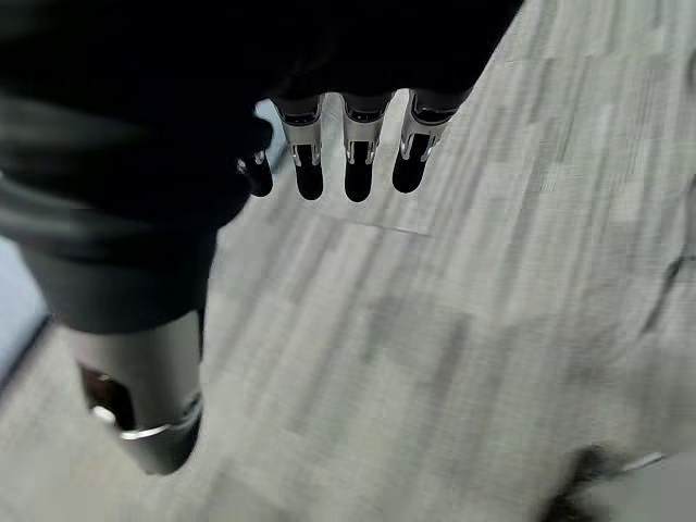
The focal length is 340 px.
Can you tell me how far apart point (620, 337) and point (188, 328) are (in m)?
0.659

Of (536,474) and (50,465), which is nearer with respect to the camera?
(536,474)

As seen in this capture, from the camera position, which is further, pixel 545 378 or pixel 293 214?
pixel 293 214

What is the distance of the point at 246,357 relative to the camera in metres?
0.745

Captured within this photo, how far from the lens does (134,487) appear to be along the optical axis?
73.2 centimetres

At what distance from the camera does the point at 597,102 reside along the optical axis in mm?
677

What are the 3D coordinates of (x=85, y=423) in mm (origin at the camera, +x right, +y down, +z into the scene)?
(-597, 354, 845)

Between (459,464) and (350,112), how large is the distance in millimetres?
577

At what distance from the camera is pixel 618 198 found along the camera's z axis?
60.1 centimetres

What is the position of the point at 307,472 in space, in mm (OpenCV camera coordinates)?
(-43, 344, 615)

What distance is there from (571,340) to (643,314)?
108 mm

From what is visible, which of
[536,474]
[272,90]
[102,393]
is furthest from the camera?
[536,474]

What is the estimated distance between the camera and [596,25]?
0.740 meters

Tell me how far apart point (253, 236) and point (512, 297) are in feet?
1.921

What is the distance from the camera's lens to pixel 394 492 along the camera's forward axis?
0.557 metres

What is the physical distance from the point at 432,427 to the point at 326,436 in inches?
7.33

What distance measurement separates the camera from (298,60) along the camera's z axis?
0.224ft

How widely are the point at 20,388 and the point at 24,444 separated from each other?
0.168 meters

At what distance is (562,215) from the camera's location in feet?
2.046

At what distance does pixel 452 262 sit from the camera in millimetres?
661

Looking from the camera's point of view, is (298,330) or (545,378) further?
(298,330)

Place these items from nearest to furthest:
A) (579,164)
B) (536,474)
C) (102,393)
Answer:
(102,393) < (536,474) < (579,164)

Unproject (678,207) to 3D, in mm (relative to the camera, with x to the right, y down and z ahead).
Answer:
(567, -116, 563)
